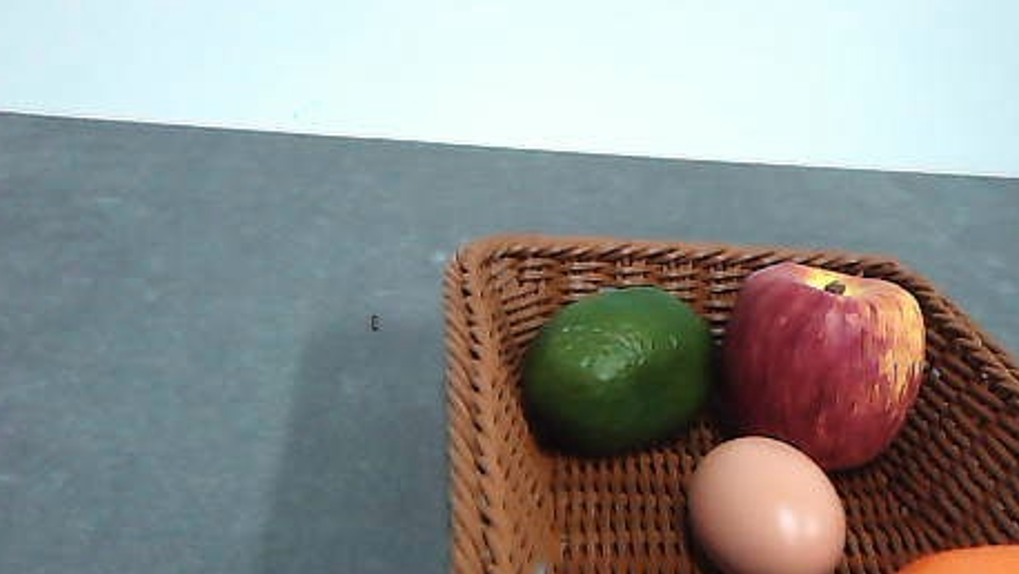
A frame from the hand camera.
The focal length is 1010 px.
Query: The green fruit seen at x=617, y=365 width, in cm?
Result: 7.1 centimeters
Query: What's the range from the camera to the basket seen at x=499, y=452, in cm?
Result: 28.6 centimeters
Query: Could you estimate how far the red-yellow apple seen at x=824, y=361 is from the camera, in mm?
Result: 341 millimeters
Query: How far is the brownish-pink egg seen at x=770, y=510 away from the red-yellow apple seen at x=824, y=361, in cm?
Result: 6.9 centimeters
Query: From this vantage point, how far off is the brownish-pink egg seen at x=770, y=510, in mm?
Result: 295 millimeters
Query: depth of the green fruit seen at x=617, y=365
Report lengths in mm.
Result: 343 millimeters
